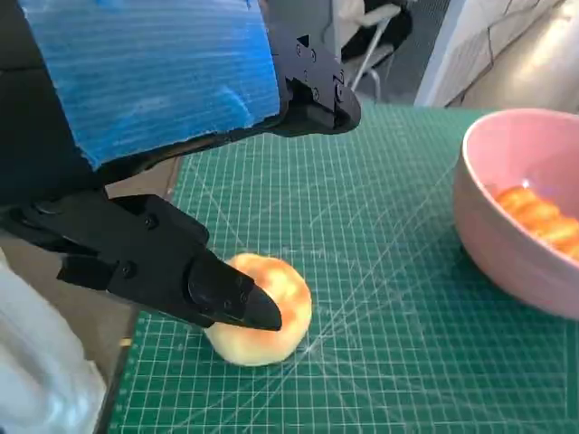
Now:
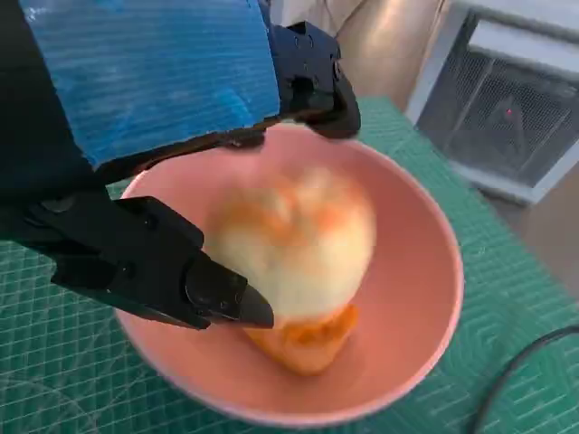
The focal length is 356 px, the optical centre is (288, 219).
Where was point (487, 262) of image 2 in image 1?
out of view
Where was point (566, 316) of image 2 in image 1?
out of view
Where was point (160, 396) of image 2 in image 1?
[431, 297]
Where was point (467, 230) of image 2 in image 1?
out of view
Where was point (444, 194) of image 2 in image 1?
out of view
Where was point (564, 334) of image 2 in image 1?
out of view
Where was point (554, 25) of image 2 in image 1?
out of view
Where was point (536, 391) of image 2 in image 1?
out of view
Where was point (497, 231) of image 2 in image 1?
out of view
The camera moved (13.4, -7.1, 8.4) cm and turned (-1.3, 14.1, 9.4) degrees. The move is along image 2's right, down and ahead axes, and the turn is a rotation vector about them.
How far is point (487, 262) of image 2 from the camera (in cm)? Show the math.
Same point in image 1: out of view, so can't triangulate
Estimated depth ≈ 34.6 cm
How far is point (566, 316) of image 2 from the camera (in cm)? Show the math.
Same point in image 1: out of view, so can't triangulate
Estimated depth ≈ 31.5 cm
